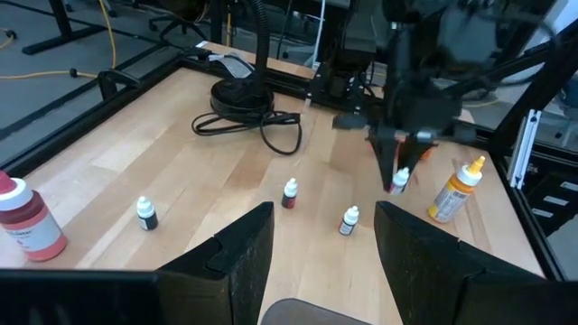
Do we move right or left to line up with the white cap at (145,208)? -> Left
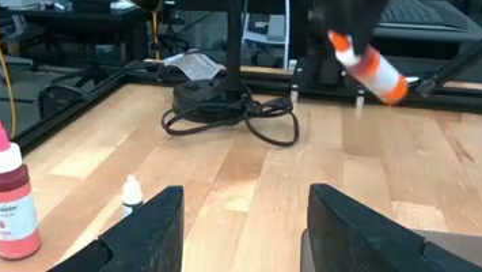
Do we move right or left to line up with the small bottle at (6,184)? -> Left
